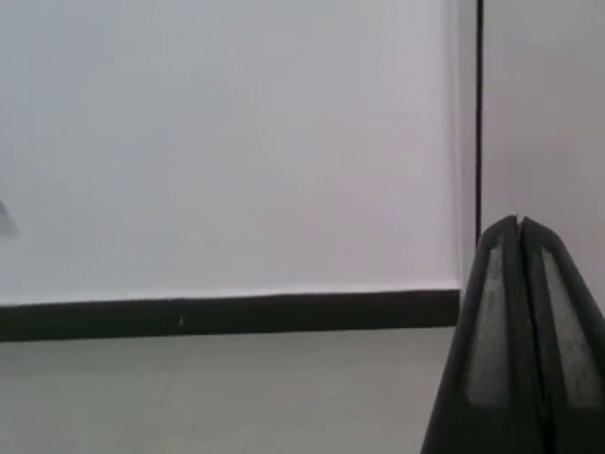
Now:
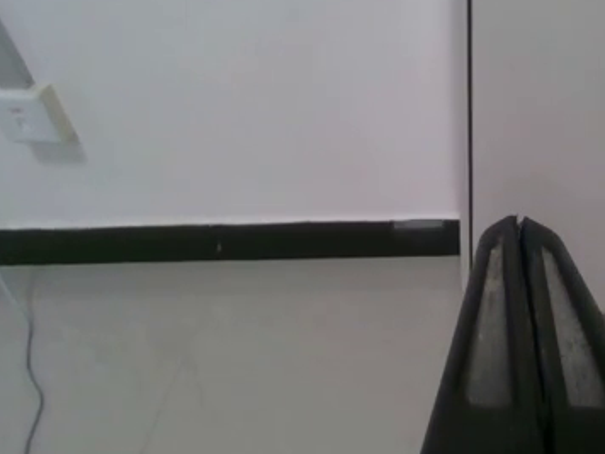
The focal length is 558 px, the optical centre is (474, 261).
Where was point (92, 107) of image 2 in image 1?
[18, 173]
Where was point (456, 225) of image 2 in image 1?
[456, 293]
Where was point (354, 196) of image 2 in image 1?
[336, 266]
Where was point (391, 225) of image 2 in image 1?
[383, 296]
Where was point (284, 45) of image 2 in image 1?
[246, 101]
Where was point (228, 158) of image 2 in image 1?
[186, 228]
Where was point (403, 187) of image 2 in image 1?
[394, 257]
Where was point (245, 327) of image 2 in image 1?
[208, 424]
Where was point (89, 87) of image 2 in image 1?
[11, 150]
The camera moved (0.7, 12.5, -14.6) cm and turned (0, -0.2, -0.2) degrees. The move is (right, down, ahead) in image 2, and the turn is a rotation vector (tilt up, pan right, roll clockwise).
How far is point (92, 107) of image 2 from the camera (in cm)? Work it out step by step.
In image 1: (18, 173)
Lens distortion: too large to triangulate
Depth: about 87.6 cm
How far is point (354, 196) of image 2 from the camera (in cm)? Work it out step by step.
In image 1: (336, 266)
Lens distortion: small
With the camera's turn undone = (336, 266) rotated by (0, 0.2, 0.2) degrees = (338, 266)
Parallax in y = 266 - 196 = 70 px
Pixels from centre = 266 - 261 = 5 px
Depth = (focal length * move down - pixels from centre * move ahead) / parallax = (558 * 12.5 - 5 * (-14.6)) / 70 = (6975 - (-73)) / 70 = 7048 / 70 = 100.7 cm
